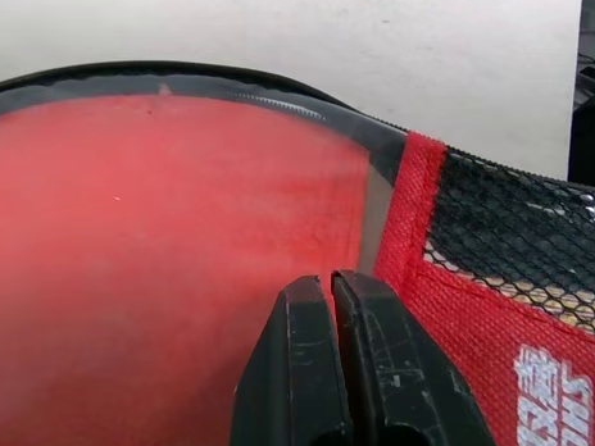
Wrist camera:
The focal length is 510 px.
The spot at 580,274 or the spot at 158,140: which one is nearer the camera? Return JSON. Answer: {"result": "spot at 580,274"}
Would the spot at 321,44 be farther from the viewpoint than the spot at 587,196? Return JSON. Answer: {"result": true}
Give the depth of the spot at 110,354 relative to the camera. (in centimetres) Return JSON. Answer: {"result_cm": 10.3}
Guess how far the spot at 526,417 is from the lens. (in centimetres) Return JSON. Answer: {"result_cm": 10.0}
Quick one: depth of the spot at 172,414, in centimetres? Return JSON. Answer: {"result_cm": 9.2}
how far apart the spot at 587,196 and the spot at 580,274
(in centimetres) Return JSON. Answer: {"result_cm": 2.2}
